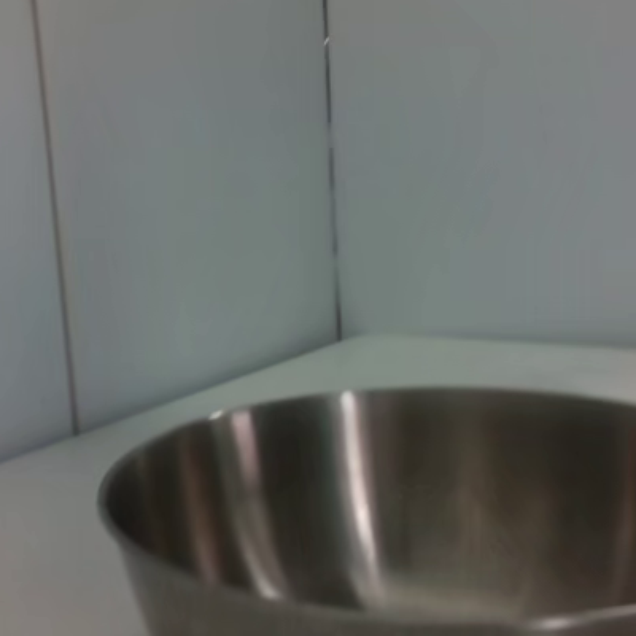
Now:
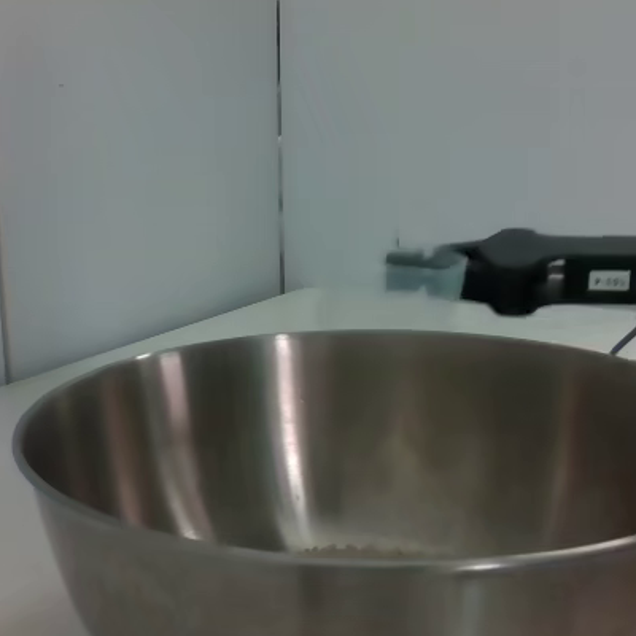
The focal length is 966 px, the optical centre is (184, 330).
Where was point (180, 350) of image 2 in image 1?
[249, 409]
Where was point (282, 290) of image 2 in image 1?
[339, 335]
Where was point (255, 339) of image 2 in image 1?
[321, 397]
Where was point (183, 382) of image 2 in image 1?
[254, 440]
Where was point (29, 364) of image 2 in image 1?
[94, 416]
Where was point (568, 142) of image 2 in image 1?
[624, 186]
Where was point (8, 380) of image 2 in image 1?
[76, 432]
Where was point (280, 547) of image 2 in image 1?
[354, 600]
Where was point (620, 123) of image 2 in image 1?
out of view
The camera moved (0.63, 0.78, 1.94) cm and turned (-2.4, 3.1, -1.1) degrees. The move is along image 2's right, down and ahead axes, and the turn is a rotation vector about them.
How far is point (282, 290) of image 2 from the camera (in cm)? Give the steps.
Match in image 1: (339, 335)
Lens distortion: small
Without the rotation = (339, 335) rotated by (2.4, -3.1, 1.1) degrees = (286, 297)
Disparity in y = 297 - 290 = 7 px, too small to triangulate
Estimated depth ≈ 99.0 cm
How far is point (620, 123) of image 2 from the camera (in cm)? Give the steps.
Match in image 1: out of view, so can't triangulate
Estimated depth ≈ 78.9 cm
